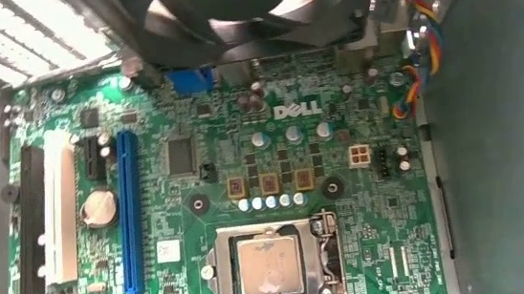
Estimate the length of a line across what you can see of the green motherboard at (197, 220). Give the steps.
Physical span ≈ 24.2 cm
Endpoints: (8, 238), (430, 200)
Span in pixels = √((430 - 8)² + (238 - 200)²) = 424 px
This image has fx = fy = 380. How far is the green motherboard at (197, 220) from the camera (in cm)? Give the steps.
Distance = focal length · physical span / span in pixels = 380 · 24.2 / 424 = 21.7 cm
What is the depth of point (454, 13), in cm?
15.9
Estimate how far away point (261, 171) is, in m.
0.209
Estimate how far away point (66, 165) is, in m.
0.217
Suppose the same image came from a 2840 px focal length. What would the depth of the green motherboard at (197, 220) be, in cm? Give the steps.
Distance = focal length · physical span / span in pixels = 2840 · 24.2 / 424 = 162.1 cm
